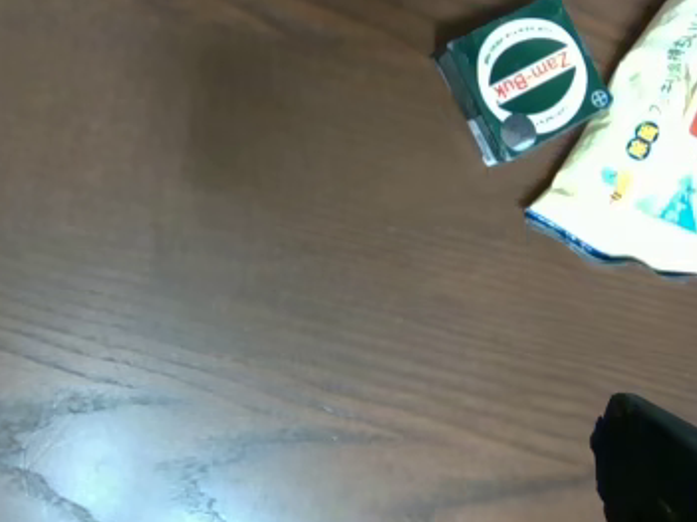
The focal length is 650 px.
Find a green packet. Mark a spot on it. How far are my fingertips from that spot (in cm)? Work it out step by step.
Where the fingertips would meet: at (275, 432), depth ≈ 9.5 cm
Green packet: at (517, 66), depth ≈ 30.6 cm
Ahead = object depth − fingertip depth = 30.6 − 9.5 = 21.1 cm
Right of the fingertips ≈ 11.3 cm
Down from the fingertips ≈ -9.9 cm
Distance = √(ahead² + right² + down²) = √(21.1² + 11.3² + (-9.9)²) = 25.9 cm
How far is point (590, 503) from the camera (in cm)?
32.2
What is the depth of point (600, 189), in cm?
30.7
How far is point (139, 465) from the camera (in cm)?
29.9
